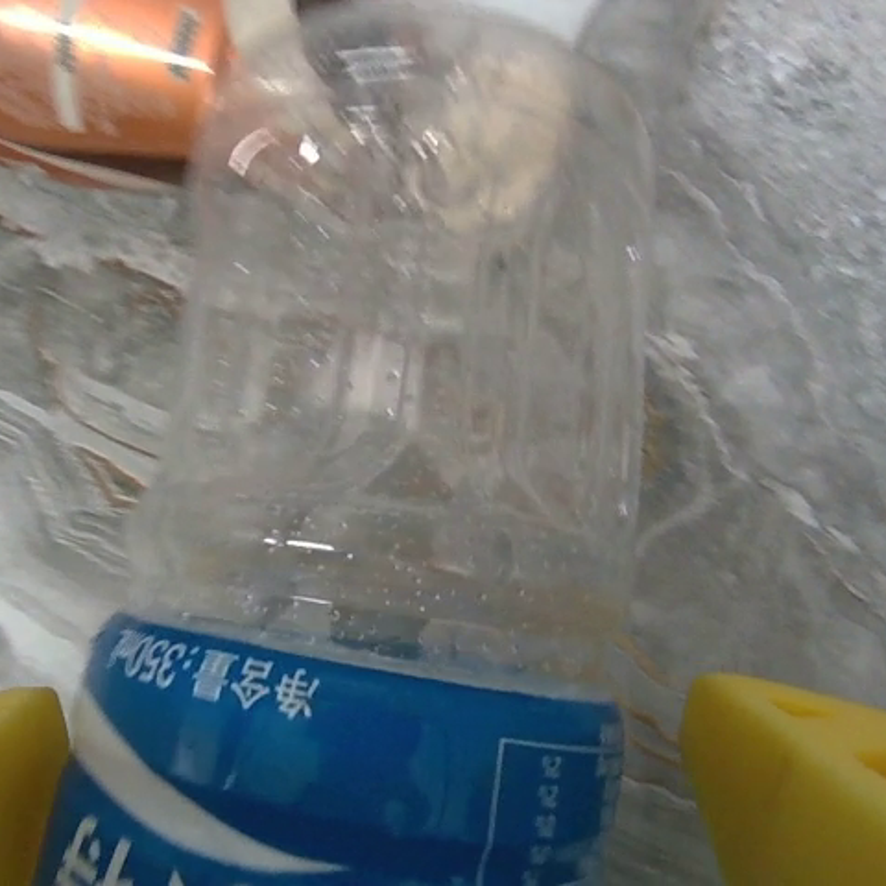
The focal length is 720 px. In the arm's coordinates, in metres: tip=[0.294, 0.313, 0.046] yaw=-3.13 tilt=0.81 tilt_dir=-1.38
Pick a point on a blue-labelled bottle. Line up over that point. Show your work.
Blue-labelled bottle: pixel (353, 687)
Going straight down, the gripper lands at: (374, 716)
Gap right in the picture: about 0.004 m
Gap up in the picture: about 0.002 m
Picture right, in the arm's axes = (cos(yaw), sin(yaw)) = (cos(-3.13), sin(-3.13)) = (-1.000, -0.012)
Picture up, in the arm's axes = (-sin(yaw), cos(yaw)) = (0.012, -1.000)
Move = gap right * picture right + gap up * picture up = 0.004 * (-1.000, -0.012) + 0.002 * (0.012, -1.000) = (-0.004, -0.002) m
Target = tip + move = (0.294, 0.313) + (-0.004, -0.002) = (0.290, 0.311) m
Length of the move = sqrt((-0.004)^2 + (-0.002)^2) = 0.004 m
Already lined up (within 0.02 m)? 0.004 < 0.02, so yes
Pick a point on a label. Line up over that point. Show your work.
Label: pixel (235, 765)
Going straight down, the gripper lands at: (374, 716)
Gap right in the picture: about -0.006 m
Gap up in the picture: about -0.004 m
Picture right, in the arm's axes = (cos(yaw), sin(yaw)) = (cos(-3.13), sin(-3.13)) = (-1.000, -0.012)
Picture up, in the arm's axes = (-sin(yaw), cos(yaw)) = (0.012, -1.000)
Move = gap right * picture right + gap up * picture up = -0.006 * (-1.000, -0.012) + (-0.004) * (0.012, -1.000) = (0.006, 0.004) m
Target = tip + move = (0.294, 0.313) + (0.006, 0.004) = (0.300, 0.317) m
Length of the move = sqrt(0.006^2 + 0.004^2) = 0.007 m
Already lined up (within 0.02 m)? 0.007 < 0.02, so yes
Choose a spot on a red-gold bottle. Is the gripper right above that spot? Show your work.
Red-gold bottle: pixel (87, 91)
Going straight down, the gripper lands at: (374, 716)
Gap right in the picture: about -0.044 m
Gap up in the picture: about 0.098 m
Picture right, in the arm's axes = (cos(yaw), sin(yaw)) = (cos(-3.13), sin(-3.13)) = (-1.000, -0.012)
Picture up, in the arm's axes = (-sin(yaw), cos(yaw)) = (0.012, -1.000)
Move = gap right * picture right + gap up * picture up = -0.044 * (-1.000, -0.012) + 0.098 * (0.012, -1.000) = (0.045, -0.097) m
Target = tip + move = (0.294, 0.313) + (0.045, -0.097) = (0.339, 0.216) m
Length of the move = sqrt(0.045^2 + (-0.097)^2) = 0.107 m
Lined up (within 0.02 m)? 0.107 >= 0.02, so no
